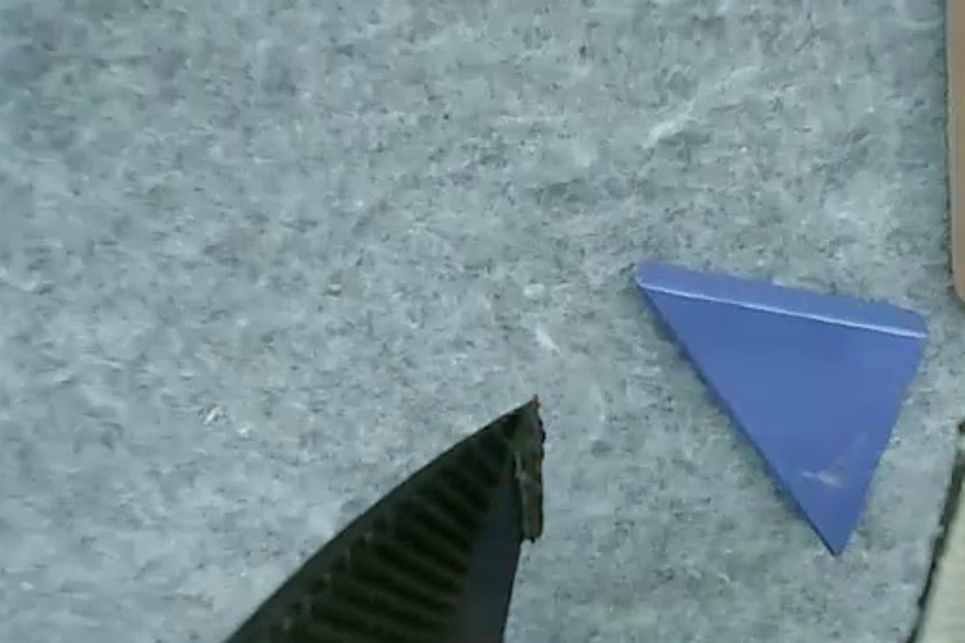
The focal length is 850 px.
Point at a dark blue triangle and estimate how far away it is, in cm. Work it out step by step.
Position in the image: (796, 374)
Edge pixels: (730, 416), (887, 302)
Size in pixels = sqrt((887 - 730)^2 + (416 - 302)^2) = 194 px
Actual size: about 3.1 cm
Depth = focal length * actual size / size in pixels = 850 * 3.1 / 194 = 13.6 cm
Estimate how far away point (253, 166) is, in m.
0.134
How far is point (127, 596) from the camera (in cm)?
17.1
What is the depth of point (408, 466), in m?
0.157
